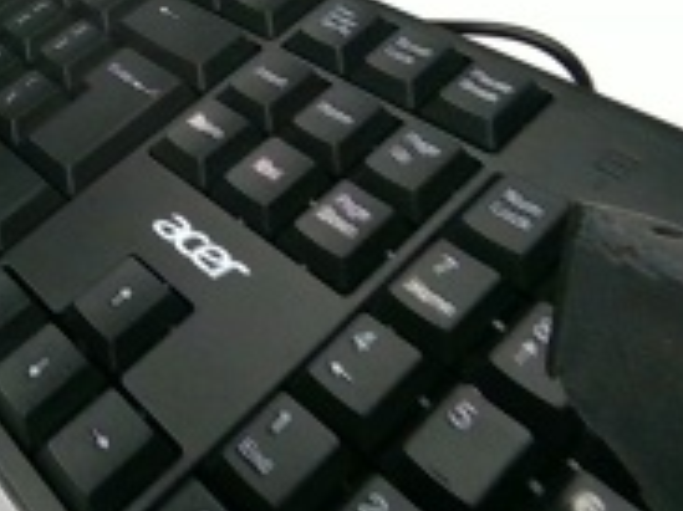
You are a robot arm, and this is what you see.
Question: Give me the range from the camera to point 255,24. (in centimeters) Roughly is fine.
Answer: The depth is 19 cm.

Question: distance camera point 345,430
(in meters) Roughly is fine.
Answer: Roughly 0.13 m.

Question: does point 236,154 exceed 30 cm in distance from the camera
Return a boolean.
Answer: false

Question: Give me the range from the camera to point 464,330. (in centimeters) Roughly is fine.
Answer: Roughly 14 cm from the viewpoint.

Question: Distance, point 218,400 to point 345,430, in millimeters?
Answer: That's roughly 20 mm.

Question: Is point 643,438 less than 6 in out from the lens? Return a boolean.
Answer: true

